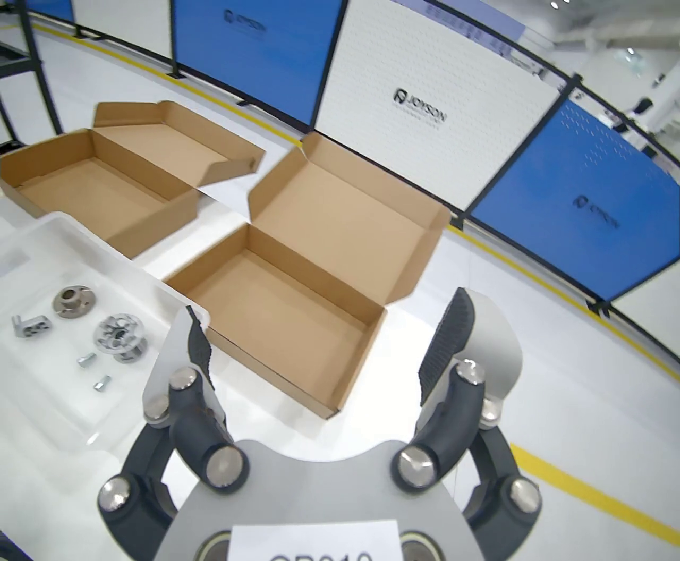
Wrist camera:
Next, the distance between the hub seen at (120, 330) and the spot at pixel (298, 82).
about 1.9 m
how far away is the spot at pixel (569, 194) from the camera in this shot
about 1.5 m
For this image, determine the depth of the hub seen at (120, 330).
about 0.3 m
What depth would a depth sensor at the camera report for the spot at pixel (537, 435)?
about 1.1 m
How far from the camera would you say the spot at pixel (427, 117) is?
about 1.5 m
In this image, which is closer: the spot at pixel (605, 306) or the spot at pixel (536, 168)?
the spot at pixel (536, 168)
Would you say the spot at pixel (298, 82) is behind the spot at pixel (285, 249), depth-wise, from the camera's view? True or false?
true
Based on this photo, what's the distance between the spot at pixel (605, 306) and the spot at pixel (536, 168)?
about 1.3 m
